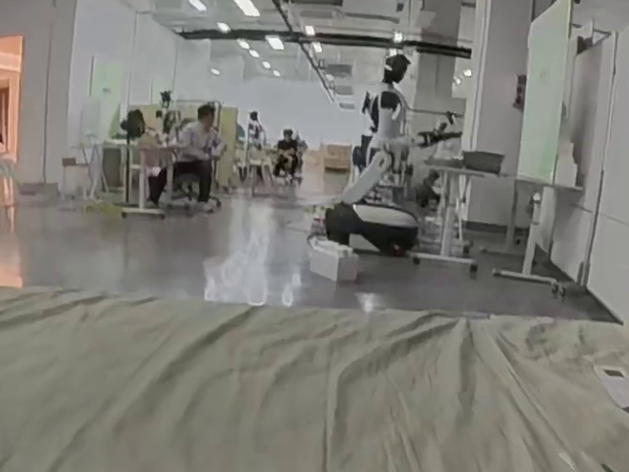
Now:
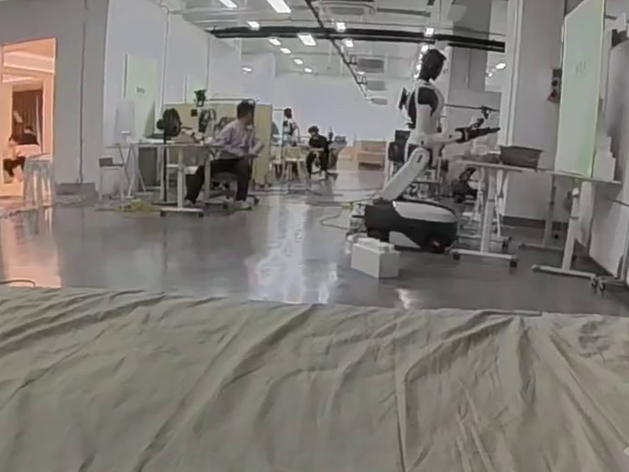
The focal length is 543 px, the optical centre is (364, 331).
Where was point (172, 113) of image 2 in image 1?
[137, 114]
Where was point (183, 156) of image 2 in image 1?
[145, 157]
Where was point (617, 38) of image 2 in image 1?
[583, 45]
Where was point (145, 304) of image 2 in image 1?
[85, 303]
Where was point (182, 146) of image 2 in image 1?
[145, 148]
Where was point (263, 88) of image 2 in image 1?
[231, 91]
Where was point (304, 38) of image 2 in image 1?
[273, 41]
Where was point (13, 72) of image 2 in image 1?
out of view
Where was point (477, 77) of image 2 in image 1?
[444, 83]
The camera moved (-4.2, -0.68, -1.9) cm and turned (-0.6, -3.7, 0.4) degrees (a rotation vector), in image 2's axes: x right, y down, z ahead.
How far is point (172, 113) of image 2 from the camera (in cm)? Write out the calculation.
Same point in image 1: (137, 114)
Lens distortion: too large to triangulate
Depth by eye: about 572.7 cm
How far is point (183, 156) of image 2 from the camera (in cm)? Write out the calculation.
Same point in image 1: (145, 157)
Lens distortion: too large to triangulate
Depth by eye: about 540.2 cm
